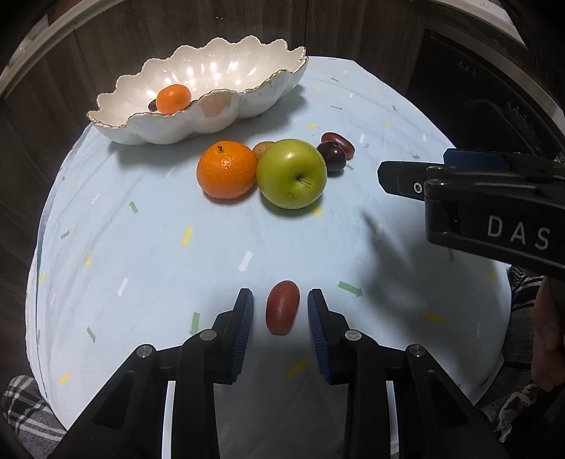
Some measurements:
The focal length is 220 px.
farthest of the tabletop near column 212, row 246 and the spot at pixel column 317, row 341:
tabletop near column 212, row 246
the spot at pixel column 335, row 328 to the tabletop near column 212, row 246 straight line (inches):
3.8
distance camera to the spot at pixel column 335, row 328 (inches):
3.3
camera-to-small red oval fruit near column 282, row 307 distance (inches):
4.4
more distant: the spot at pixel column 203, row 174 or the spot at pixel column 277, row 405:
spot at pixel column 203, row 174
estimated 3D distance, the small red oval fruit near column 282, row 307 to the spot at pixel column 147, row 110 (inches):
12.7
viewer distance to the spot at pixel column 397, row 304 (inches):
4.8
